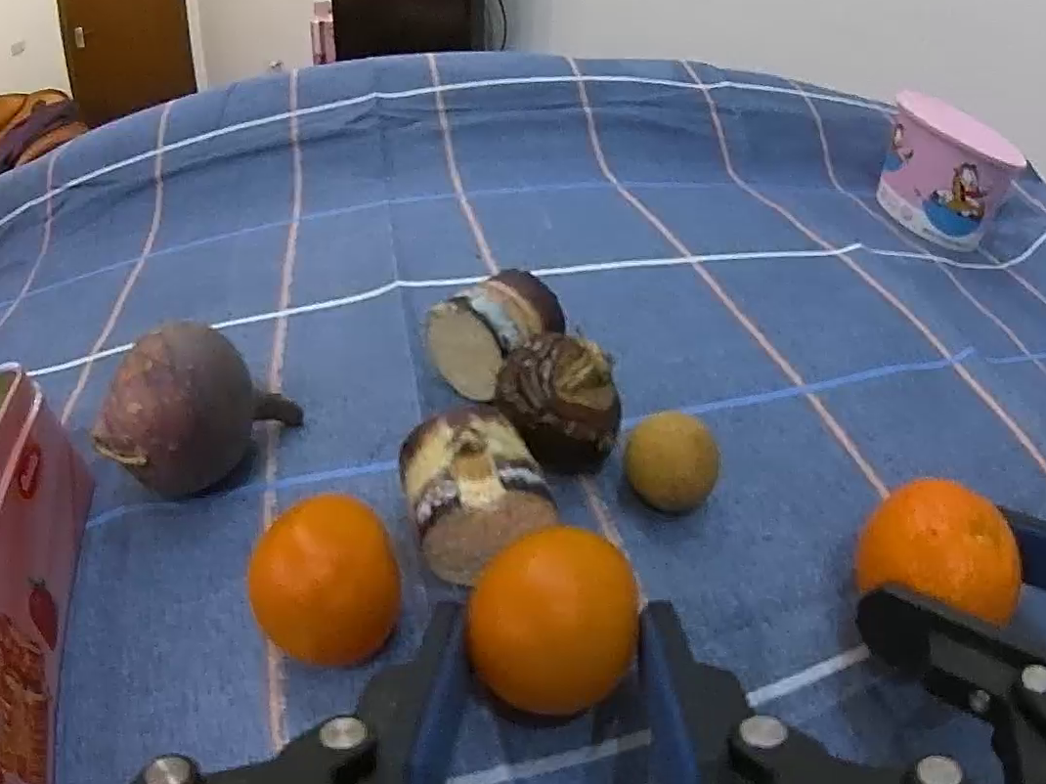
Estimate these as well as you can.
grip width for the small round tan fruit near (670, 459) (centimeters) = 3
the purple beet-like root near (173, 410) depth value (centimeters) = 13
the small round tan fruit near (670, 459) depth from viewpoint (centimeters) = 15
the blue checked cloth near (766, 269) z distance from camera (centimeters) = 26
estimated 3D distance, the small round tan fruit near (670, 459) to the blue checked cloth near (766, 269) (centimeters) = 16
